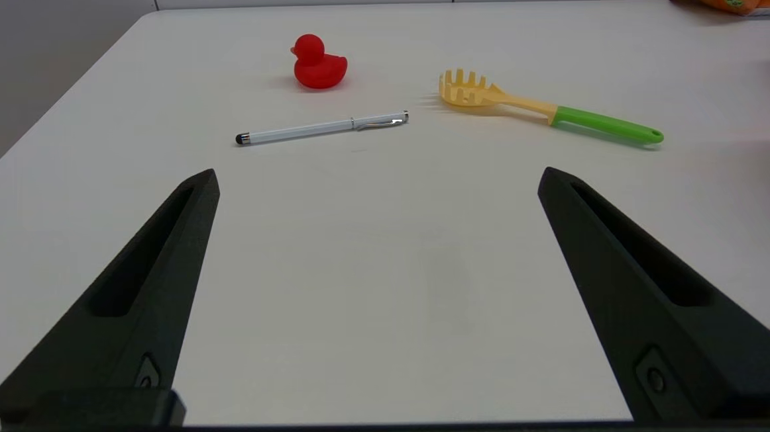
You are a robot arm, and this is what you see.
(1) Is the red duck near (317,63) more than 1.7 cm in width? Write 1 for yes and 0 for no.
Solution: 1
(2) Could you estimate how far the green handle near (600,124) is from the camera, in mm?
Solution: 327 mm.
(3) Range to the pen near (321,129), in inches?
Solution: Estimated at 13.5 in.
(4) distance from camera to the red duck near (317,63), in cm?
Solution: It's about 39.1 cm away.
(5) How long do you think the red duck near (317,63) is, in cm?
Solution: Approximately 5.2 cm.
